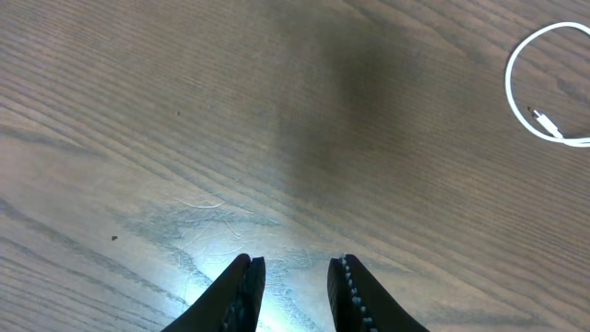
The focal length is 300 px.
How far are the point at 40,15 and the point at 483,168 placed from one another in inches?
14.69

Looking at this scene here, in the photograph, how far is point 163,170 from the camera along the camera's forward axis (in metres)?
0.227

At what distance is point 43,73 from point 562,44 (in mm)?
424

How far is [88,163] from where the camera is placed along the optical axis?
8.87 inches

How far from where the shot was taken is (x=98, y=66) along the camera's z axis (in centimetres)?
23.3

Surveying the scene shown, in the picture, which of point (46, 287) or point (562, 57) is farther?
point (562, 57)

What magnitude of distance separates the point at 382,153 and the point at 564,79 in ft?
0.557

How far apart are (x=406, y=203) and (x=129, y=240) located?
8.33 inches

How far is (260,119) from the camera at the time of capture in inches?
9.22

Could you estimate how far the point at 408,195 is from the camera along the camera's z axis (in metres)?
0.234

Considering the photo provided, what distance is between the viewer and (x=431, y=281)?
0.748 feet

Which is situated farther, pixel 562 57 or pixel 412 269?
pixel 562 57

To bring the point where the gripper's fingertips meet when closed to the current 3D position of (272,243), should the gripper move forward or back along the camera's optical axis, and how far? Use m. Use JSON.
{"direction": "forward", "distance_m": 0.130}

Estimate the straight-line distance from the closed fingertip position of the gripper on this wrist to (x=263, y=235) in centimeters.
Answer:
13.4

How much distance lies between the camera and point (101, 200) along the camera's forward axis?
0.733 feet

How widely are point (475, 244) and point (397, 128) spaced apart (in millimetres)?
109

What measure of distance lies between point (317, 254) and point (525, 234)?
165 mm

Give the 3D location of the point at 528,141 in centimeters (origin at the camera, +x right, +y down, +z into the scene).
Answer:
(18.9, -2.1, 24.2)

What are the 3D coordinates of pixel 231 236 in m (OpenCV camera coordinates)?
(-0.049, 0.052, 0.225)

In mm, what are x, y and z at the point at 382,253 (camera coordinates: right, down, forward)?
(65, 66, 229)

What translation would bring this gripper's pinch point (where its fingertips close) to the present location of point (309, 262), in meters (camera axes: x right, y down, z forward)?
(0.010, 0.038, 0.130)

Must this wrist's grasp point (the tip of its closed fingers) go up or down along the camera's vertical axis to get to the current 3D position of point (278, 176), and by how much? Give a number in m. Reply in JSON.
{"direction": "up", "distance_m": 0.026}

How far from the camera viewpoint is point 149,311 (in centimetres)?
21.8

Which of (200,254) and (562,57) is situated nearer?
(200,254)

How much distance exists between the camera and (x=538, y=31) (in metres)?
0.251
